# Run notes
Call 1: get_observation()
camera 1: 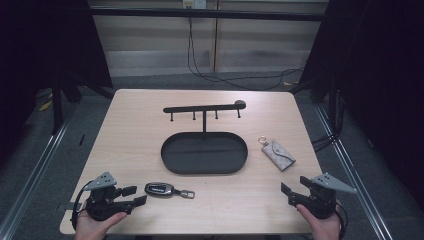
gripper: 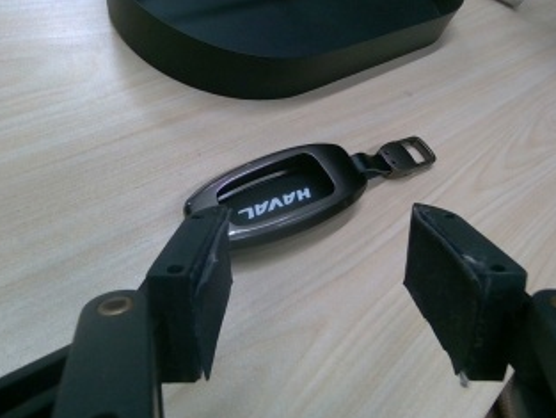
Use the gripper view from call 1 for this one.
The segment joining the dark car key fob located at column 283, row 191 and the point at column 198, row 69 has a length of 8.1 cm.
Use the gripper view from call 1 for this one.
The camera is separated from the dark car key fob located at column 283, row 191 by 17.6 cm.
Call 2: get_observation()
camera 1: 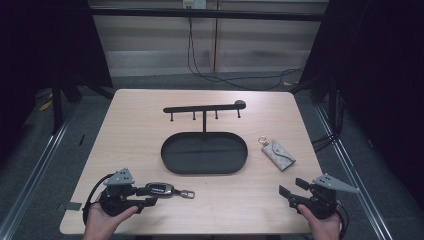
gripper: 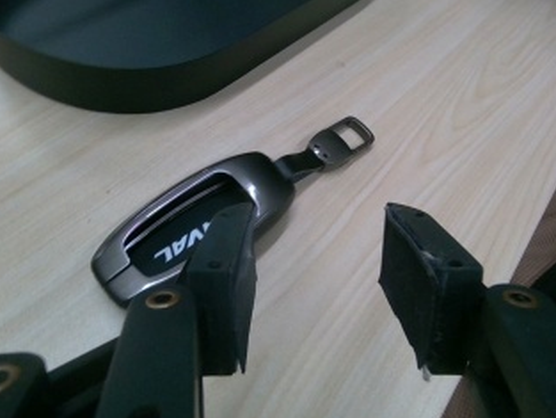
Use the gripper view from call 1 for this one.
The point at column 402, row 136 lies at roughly 24.0 cm from the camera.
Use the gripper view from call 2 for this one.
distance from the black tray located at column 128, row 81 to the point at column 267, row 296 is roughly 11.3 cm
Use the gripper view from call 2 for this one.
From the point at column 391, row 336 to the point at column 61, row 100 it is 18.8 cm.
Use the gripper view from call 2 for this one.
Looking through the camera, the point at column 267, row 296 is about 16.4 cm away.
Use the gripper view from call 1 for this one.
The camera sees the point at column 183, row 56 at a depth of 19.6 cm.
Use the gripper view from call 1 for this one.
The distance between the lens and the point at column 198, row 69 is 20.1 cm.
